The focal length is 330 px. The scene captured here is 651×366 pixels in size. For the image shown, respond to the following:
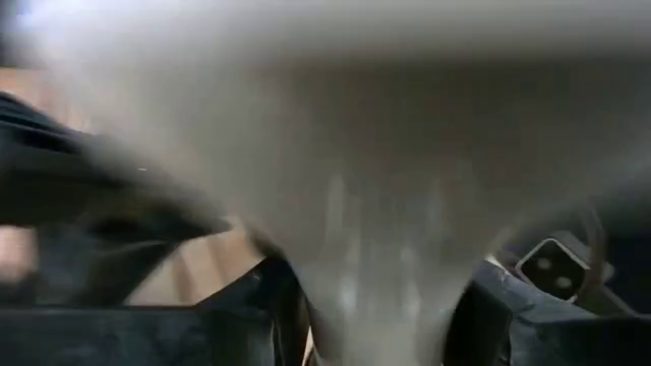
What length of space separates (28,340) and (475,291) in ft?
0.233

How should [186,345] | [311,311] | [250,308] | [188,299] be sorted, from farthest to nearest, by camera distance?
1. [188,299]
2. [311,311]
3. [250,308]
4. [186,345]

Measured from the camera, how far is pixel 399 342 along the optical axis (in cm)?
7.4

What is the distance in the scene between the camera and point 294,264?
2.94 inches

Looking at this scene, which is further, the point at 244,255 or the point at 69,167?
the point at 244,255

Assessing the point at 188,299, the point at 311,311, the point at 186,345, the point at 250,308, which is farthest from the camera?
the point at 188,299

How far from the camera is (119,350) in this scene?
0.123ft

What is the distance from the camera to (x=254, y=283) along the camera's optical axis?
2.70 inches

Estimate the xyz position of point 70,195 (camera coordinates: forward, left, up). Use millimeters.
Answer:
(97, 77, -3)

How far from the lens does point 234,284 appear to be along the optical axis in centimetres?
6.8

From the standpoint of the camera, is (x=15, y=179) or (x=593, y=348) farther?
(x=15, y=179)

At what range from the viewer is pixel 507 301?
60 millimetres

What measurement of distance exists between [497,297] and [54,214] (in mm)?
118

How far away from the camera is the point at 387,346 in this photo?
74 mm

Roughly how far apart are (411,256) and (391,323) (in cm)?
1.6

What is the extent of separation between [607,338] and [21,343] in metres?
0.068

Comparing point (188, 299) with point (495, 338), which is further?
point (188, 299)

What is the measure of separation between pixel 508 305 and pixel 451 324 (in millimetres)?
20

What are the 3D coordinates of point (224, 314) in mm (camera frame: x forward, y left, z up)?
(39, 12, -15)

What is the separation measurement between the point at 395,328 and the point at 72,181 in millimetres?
99

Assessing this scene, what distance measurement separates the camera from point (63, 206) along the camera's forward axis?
0.319 feet

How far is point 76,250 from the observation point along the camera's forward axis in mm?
112

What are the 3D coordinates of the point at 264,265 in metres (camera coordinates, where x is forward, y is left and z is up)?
(0.076, 0.015, -0.018)
